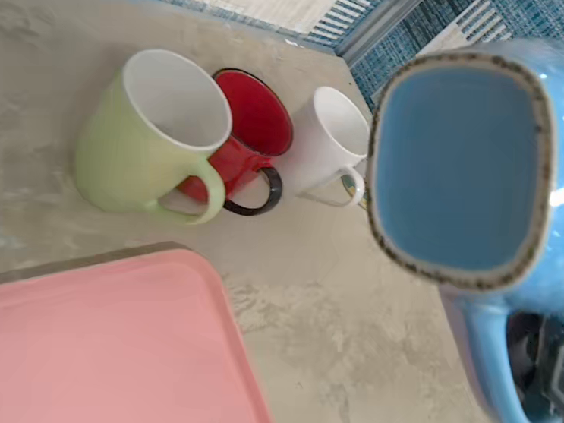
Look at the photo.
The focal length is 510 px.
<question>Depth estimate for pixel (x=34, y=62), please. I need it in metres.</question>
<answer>0.453</answer>
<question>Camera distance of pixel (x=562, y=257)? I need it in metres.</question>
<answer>0.098</answer>
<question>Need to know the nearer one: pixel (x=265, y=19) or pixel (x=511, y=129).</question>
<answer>pixel (x=511, y=129)</answer>
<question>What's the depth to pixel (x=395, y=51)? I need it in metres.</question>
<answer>0.821</answer>
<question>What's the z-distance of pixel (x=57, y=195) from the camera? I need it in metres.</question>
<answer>0.414</answer>
